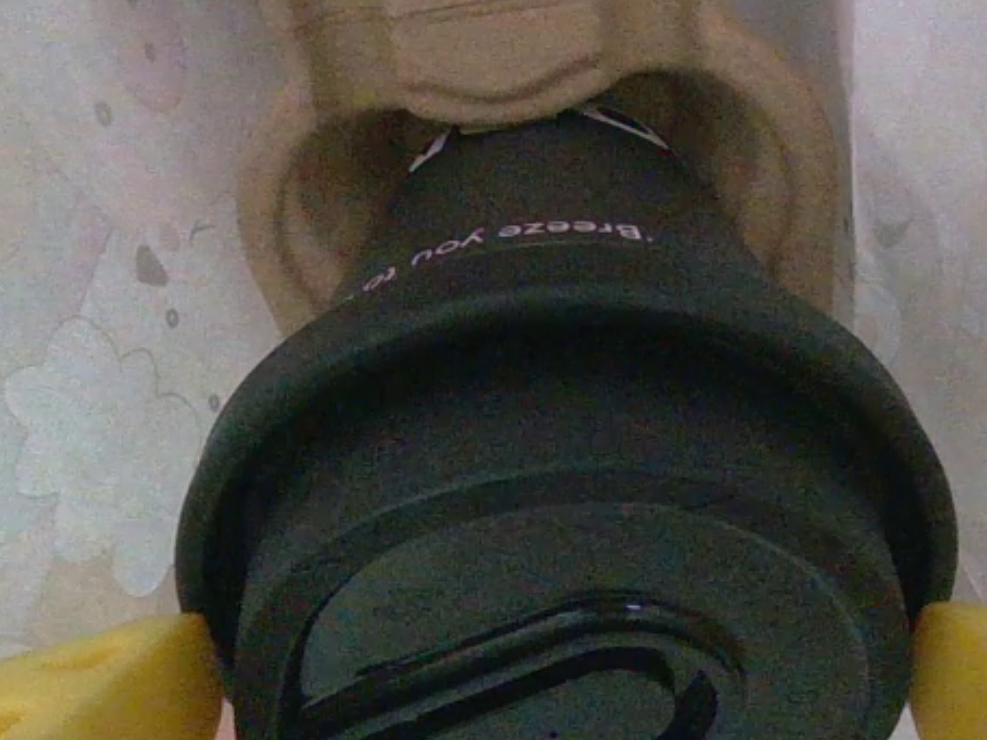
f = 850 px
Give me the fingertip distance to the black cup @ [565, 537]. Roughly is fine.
3 centimeters

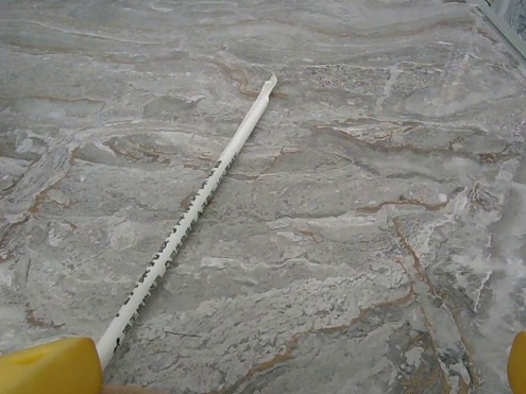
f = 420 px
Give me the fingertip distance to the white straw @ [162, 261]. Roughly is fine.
10 centimeters

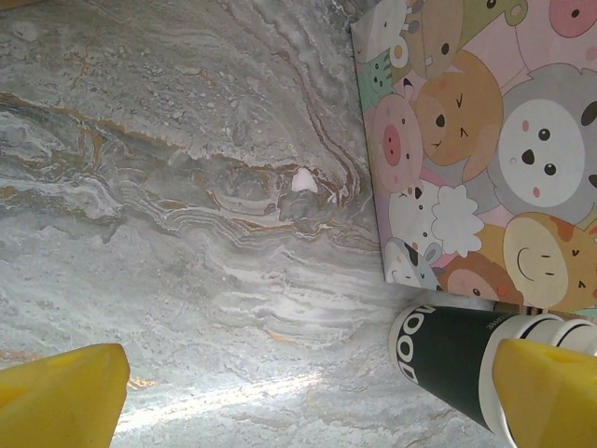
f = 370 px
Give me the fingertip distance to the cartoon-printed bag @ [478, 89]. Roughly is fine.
17 centimeters

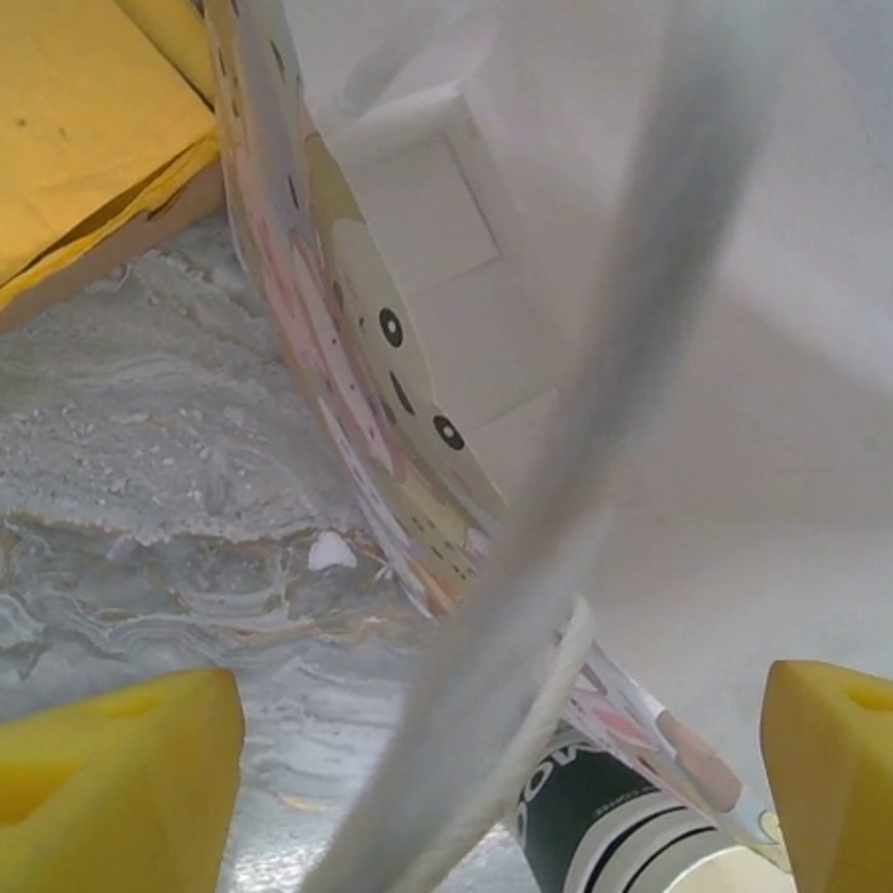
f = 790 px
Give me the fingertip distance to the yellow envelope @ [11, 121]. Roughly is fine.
30 centimeters

